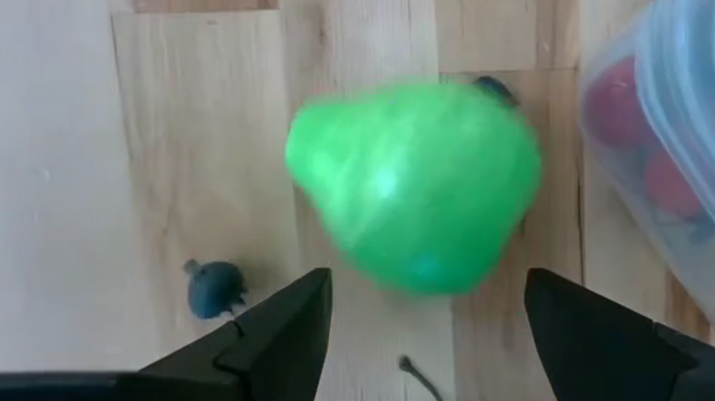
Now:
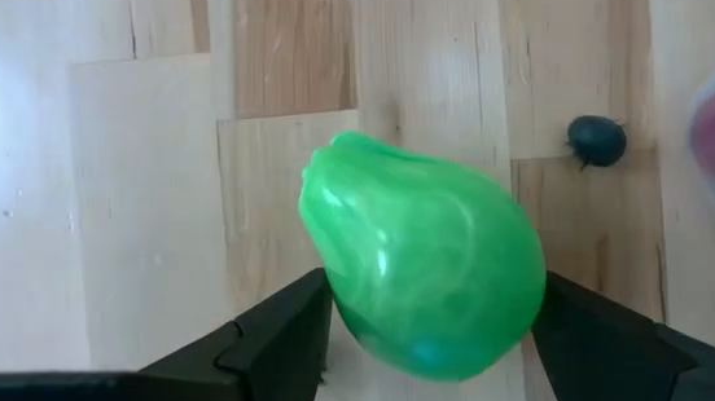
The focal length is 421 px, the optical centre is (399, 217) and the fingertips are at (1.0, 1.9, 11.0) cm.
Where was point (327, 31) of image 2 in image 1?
out of view
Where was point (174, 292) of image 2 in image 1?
[68, 213]
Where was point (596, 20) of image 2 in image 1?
out of view
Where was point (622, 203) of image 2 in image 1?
[546, 121]
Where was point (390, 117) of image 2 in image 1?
[313, 21]
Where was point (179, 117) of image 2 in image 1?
[62, 4]
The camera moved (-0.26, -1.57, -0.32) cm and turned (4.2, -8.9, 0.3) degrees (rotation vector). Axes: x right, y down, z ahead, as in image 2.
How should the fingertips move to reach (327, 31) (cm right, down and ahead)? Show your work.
Same point in image 1: out of view, so can't triangulate
Depth ≈ 12.3 cm
Right of the camera = (x − centre x) × depth / focal length = (327 − 399) × 12.3 / 421 = -2.1 cm
Down from the camera = (y − centre y) × depth / focal length = (31 − 217) × 12.3 / 421 = -5.4 cm
Offset = (right, down, depth) − fingertips = (-2.1, -5.4, 12.3) − (1.0, 1.9, 11.0) = (-3.1, -7.3, 1.3) cm
Between the fingers? no
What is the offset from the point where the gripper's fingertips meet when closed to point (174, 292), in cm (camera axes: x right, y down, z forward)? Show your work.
Same point in image 1: (68, 213)
Lens distortion: small
With the camera's turn undone = (68, 213) rotated by (-4.2, 8.9, -0.3) degrees = (163, 244)
Disparity in y = 244 − 292 = -48 px
Pixels from centre = 244 − 217 = 27 px
Depth = (focal length × move down − pixels from centre × move ahead) / disparity = (421 × (-1.57) − 27 × (-0.32)) / (-48) = (-660.97 − (-8.64)) / (-48) = -652.33 / (-48) = 13.6 cm
Right of the camera ≈ -7.4 cm
Down from the camera ≈ 2.5 cm
Offset = (right, down, depth) − fingertips = (-7.4, 2.5, 13.6) − (1.0, 1.9, 11.0) = (-8.4, 0.6, 2.6) cm
Between the fingers? no
